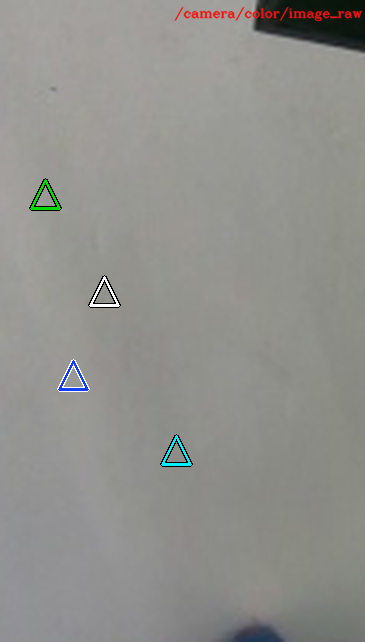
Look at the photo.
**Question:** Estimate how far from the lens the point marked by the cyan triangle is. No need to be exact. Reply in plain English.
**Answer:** That's 7in.

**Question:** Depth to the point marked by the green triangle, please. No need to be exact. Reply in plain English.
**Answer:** The camera is 7in from the point marked by the green triangle.

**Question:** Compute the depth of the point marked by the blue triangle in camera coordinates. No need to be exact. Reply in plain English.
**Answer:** The depth is 7in.

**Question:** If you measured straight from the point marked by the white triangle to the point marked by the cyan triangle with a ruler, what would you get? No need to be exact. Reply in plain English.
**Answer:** Straight line: 2in.

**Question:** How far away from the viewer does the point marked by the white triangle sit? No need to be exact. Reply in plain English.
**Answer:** It's roughly 7in from the lens.

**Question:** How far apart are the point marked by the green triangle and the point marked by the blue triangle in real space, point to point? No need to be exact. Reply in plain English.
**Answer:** I'd say 2in.

